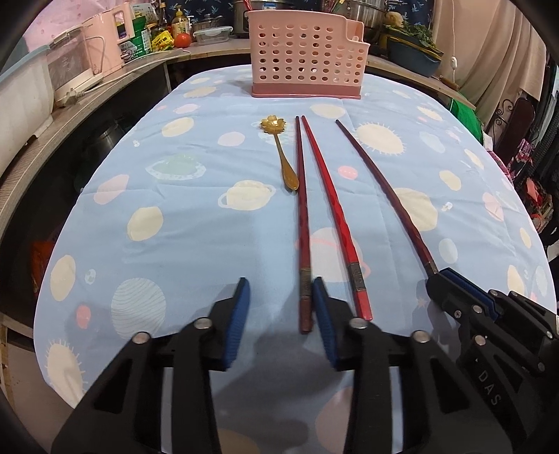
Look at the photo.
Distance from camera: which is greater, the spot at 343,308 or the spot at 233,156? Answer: spot at 233,156
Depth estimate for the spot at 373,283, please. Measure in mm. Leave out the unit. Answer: 129
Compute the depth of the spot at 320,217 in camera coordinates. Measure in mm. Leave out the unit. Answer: 159
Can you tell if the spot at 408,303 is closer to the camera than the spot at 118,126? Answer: Yes
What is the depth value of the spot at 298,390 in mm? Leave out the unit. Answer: 92
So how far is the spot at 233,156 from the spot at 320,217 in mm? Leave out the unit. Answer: 106
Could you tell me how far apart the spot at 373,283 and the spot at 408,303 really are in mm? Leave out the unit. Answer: 30
